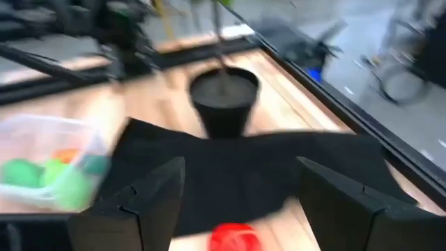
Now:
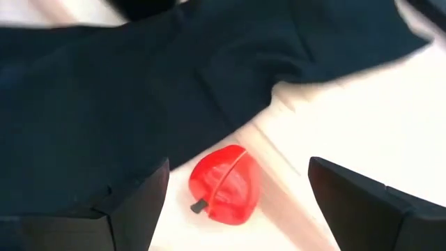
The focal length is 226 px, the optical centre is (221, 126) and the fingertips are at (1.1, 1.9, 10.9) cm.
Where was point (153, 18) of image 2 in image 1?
[224, 139]
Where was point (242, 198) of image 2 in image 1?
out of view
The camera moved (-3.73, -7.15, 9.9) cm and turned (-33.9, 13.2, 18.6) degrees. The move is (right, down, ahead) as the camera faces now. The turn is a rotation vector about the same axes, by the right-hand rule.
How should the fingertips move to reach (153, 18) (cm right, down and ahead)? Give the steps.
Same point in image 1: (224, 139)
Lens distortion: small, but the shift is too small to rely on once the turn is undone
Estimated depth ≈ 22.6 cm
Right of the camera = (x - centre x) · depth / focal length = (153 - 221) · 22.6 / 226 = -6.8 cm
Down from the camera = (y - centre y) · depth / focal length = (18 - 126) · 22.6 / 226 = -10.8 cm
From the fingertips = (right, down, depth) - fingertips = (-6.8, -10.8, 22.6) - (1.1, 1.9, 10.9) = (-7.9, -12.7, 11.7) cm
Between the fingers? no
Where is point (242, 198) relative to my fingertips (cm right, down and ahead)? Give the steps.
Same point in image 1: out of view, so can't triangulate
Estimated depth ≈ 16.3 cm
Right of the camera = (x - centre x) · depth / focal length = (242 - 221) · 16.3 / 226 = 1.5 cm
Down from the camera = (y - centre y) · depth / focal length = (198 - 126) · 16.3 / 226 = 5.2 cm
From the fingertips = (right, down, depth) - fingertips = (1.5, 5.2, 16.3) - (1.1, 1.9, 10.9) = (0.4, 3.3, 5.4) cm
Between the fingers? no
